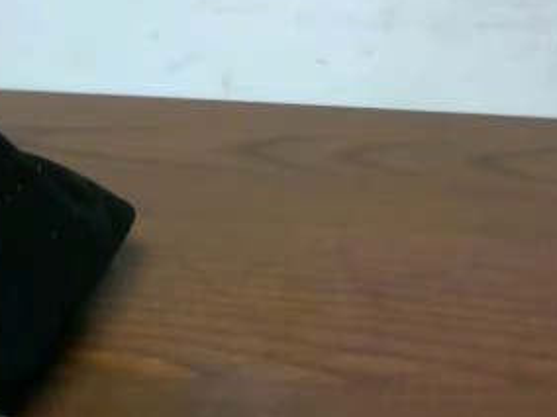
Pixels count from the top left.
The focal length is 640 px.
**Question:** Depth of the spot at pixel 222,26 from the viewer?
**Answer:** approximately 0.581m

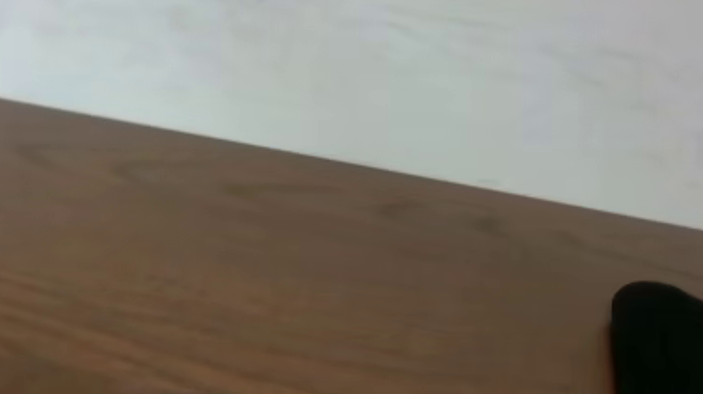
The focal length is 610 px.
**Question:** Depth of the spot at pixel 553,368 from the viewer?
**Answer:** approximately 0.383m

